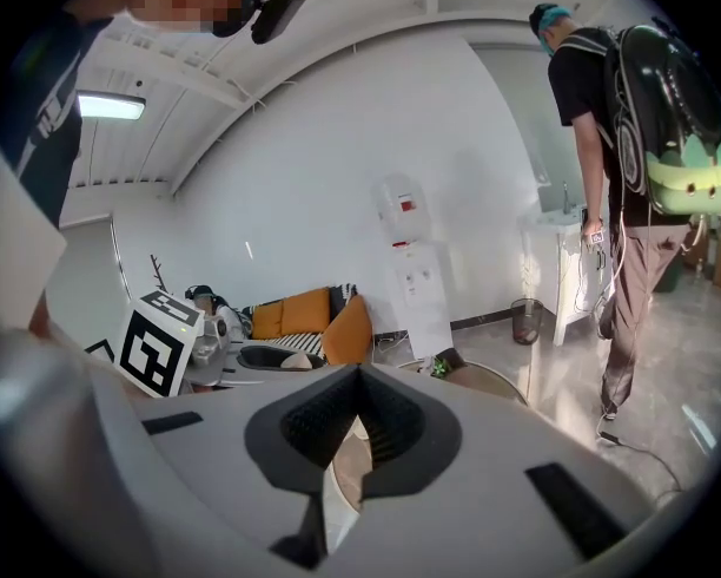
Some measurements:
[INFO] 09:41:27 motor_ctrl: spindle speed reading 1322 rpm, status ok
What's the z-distance of the table @ (495, 382) from the camera? Tell me briefly.
=> From the lens, the table @ (495, 382) is about 434mm away.
Is the surface at (410, 327) farther from the camera than the surface at (205, 232)? Write 1 for yes and 0 for no.
=> 0
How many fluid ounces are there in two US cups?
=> Two US cups equal 16 US fluid ounces.
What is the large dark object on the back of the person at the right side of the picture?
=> It is a backpack with a shiny dark shell.
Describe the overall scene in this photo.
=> A wide fisheye view shows a bright room with pale walls, a shiny grey floor and some furniture along the wall. One person stands with their back to the camera, and part of another person is visible at the upper left. Parts of the gripper fill the bottom of the view.
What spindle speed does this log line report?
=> 1322 rpm
Along the viewing direction, how far away is the surface at (355, 257)? Tell me briefly.
=> The camera is separated from the surface at (355, 257) by 1309mm.
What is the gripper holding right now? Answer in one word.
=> Nothing
What's the distance to the surface at (497, 253) from the camera position? Answer in a sentence.
=> The photo places the surface at (497, 253) at a depth of 1039mm.
